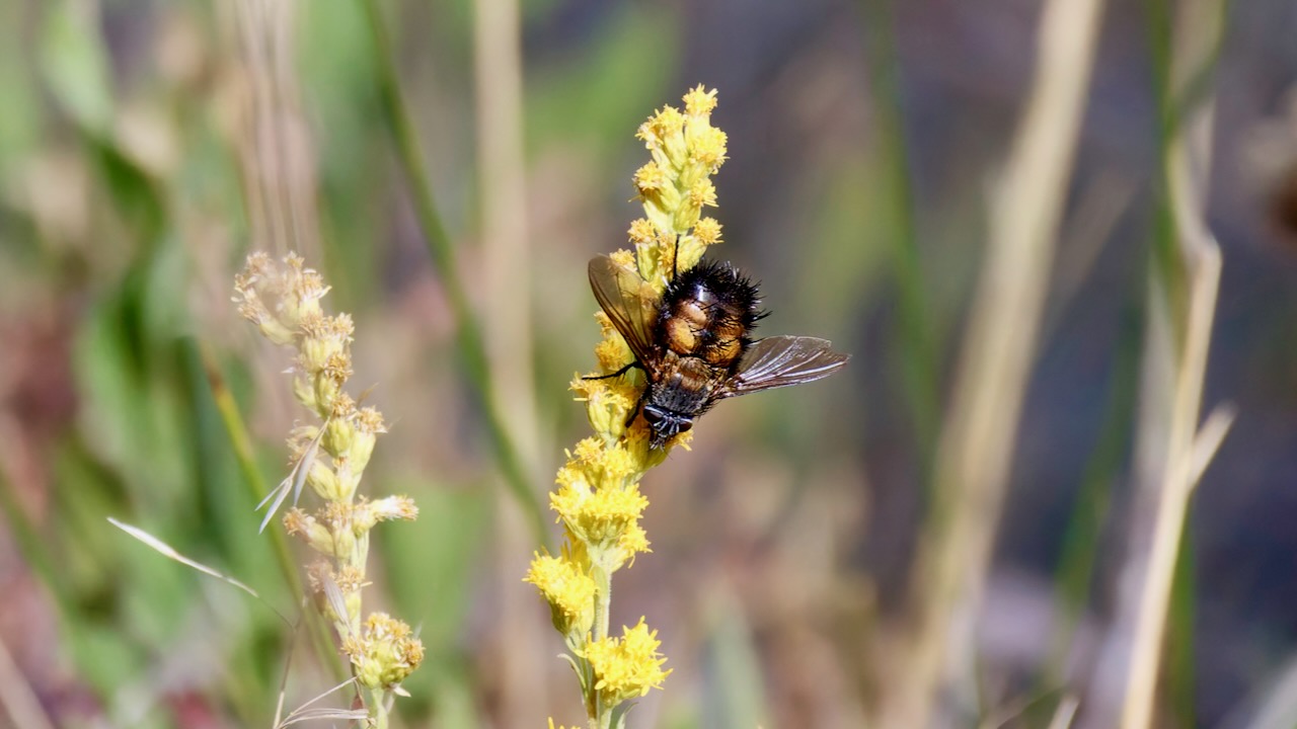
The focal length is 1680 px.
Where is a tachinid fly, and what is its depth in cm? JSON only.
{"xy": [699, 341], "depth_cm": 14.8}
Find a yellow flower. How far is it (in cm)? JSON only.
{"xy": [596, 508], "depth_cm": 10.3}
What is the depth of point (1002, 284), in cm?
20.4
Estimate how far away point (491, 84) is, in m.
0.200
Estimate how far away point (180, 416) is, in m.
0.200
